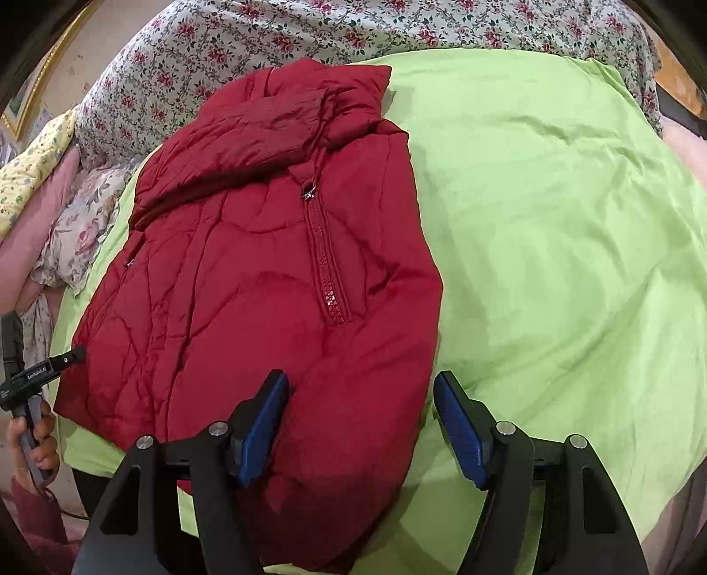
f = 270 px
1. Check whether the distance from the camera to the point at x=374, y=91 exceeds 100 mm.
Yes.
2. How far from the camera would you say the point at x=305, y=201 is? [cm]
About 22.3 cm.
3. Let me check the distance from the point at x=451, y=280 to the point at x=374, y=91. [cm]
About 27.0 cm.
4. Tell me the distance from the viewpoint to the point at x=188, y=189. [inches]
About 11.0 in.
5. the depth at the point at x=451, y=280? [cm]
About 17.0 cm.
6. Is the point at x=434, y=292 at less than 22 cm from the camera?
Yes.
